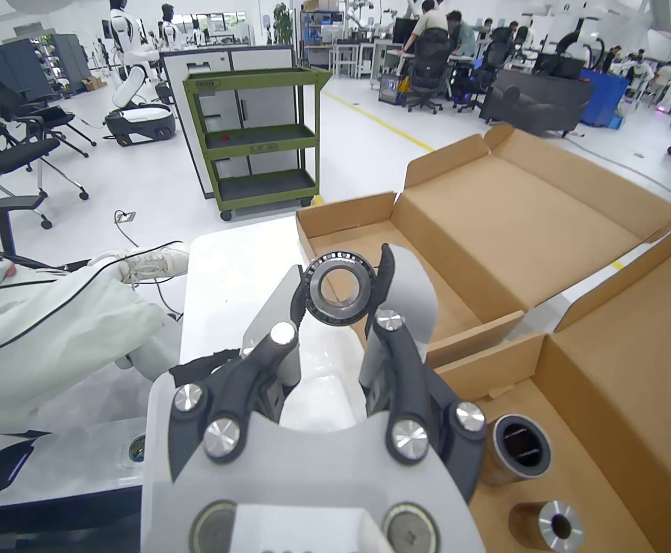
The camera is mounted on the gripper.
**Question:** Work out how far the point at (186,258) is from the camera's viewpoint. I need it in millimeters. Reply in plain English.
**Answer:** Looks like 646 millimetres.

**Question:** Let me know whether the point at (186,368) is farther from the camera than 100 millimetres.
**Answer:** yes

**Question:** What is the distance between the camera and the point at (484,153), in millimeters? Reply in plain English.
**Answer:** Looks like 474 millimetres.

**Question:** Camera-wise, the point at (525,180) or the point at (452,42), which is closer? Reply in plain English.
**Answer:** The point at (525,180), it seems.

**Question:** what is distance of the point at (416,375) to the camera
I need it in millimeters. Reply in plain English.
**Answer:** That's 70 millimetres.

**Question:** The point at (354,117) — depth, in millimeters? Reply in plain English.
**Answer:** Looks like 2932 millimetres.

